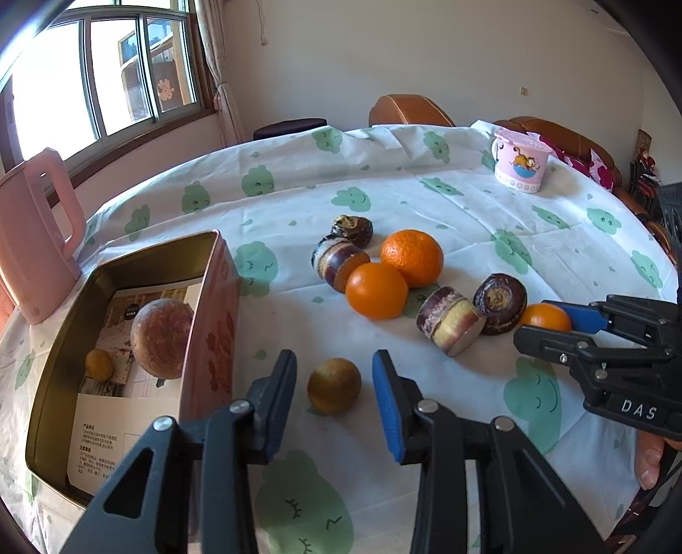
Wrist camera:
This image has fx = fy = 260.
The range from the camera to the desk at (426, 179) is 32.9 centimeters.
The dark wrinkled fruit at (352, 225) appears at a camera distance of 21.6 centimeters.
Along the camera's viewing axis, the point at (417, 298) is 17.8 centimeters out.
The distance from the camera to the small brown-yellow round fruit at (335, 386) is 11.7 centimeters.
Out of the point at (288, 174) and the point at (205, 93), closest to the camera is the point at (288, 174).
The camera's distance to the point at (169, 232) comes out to 27.5 centimeters.
